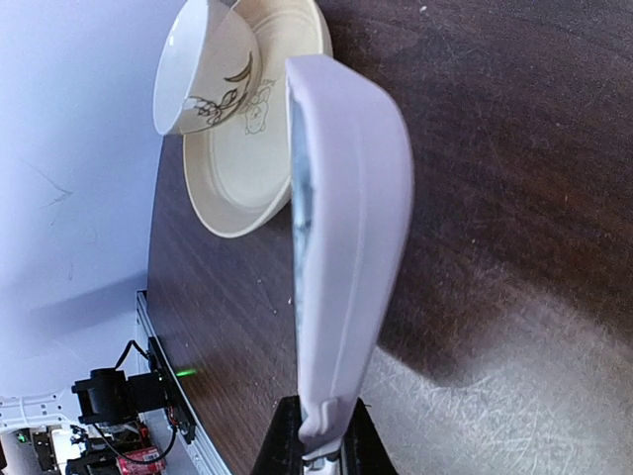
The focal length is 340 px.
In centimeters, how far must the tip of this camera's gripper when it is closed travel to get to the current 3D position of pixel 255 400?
21.1

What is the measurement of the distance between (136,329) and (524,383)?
72.5cm

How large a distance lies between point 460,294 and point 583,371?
0.214ft

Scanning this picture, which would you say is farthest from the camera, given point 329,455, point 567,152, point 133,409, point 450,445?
point 133,409

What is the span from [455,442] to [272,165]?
207 millimetres

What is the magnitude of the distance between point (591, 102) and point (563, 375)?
0.11m

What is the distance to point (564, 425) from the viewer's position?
99 mm

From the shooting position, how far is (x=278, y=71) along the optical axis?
22.9 cm

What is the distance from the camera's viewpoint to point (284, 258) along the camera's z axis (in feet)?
0.77

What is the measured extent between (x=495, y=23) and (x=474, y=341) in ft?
0.47

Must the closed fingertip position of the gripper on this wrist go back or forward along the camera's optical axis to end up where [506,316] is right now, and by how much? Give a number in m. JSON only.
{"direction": "forward", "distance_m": 0.031}

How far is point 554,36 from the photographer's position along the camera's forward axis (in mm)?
99

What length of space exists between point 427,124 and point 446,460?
0.560 ft

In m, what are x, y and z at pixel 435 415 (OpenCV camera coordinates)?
(0.058, 0.090, 0.146)

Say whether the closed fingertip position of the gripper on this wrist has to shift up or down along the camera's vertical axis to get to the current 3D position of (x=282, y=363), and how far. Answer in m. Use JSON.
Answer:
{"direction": "down", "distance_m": 0.042}

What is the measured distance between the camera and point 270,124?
23.6 centimetres

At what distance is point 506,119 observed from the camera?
0.12 meters

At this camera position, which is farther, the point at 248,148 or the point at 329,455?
the point at 248,148

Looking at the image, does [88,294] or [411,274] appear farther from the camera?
[88,294]

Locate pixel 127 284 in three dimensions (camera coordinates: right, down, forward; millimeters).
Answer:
(-382, 96, 580)

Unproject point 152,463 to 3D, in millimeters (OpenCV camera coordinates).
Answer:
(-386, 522, 578)

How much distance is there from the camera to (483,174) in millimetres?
130

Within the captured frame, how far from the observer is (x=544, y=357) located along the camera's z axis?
10.9cm

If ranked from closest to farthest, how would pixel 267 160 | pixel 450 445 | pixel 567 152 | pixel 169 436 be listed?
pixel 567 152, pixel 450 445, pixel 267 160, pixel 169 436

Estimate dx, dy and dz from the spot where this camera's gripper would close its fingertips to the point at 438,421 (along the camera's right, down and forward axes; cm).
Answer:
(5.7, 3.9, 5.2)

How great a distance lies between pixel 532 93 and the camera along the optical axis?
0.362ft

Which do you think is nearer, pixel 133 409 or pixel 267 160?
pixel 267 160
